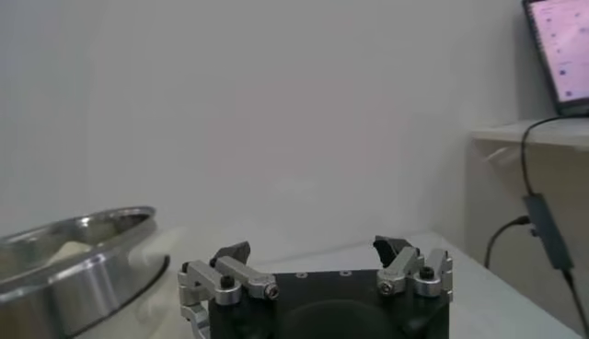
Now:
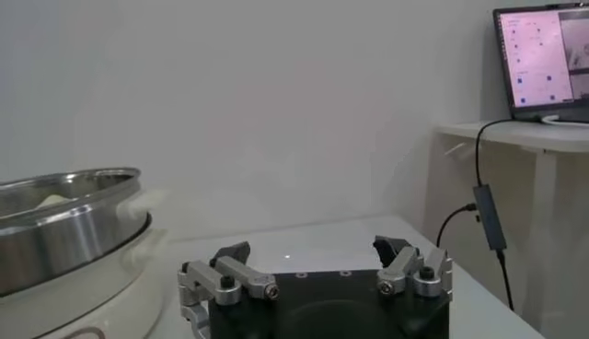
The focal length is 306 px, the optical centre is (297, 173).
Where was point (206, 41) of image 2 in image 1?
[219, 71]
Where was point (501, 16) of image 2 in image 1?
[531, 5]
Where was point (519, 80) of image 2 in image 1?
[562, 72]
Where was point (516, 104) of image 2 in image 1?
[561, 98]
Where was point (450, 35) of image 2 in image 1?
[475, 33]
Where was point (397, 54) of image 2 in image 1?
[418, 61]
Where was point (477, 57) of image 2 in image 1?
[508, 53]
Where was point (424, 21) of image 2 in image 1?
[444, 22]
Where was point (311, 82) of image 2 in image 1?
[329, 99]
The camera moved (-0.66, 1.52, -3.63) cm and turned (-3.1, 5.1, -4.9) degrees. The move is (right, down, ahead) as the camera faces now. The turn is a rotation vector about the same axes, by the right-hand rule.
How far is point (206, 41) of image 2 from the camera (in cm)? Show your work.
Match in image 1: (219, 71)
Lens distortion: small
With the camera's turn undone = (219, 71) rotated by (3.1, -5.1, 4.9) degrees = (198, 41)
Parallax in x = 198 - 206 = -8 px, too small to triangulate
Depth by eye ≈ 63.7 cm
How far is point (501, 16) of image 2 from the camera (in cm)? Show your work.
Match in image 1: (531, 5)
Lens distortion: small
With the camera's turn undone = (531, 5) rotated by (3.1, -5.1, 4.9) degrees = (510, 13)
Parallax in x = 510 - 501 = 9 px, too small to triangulate
Depth by eye ≈ 67.2 cm
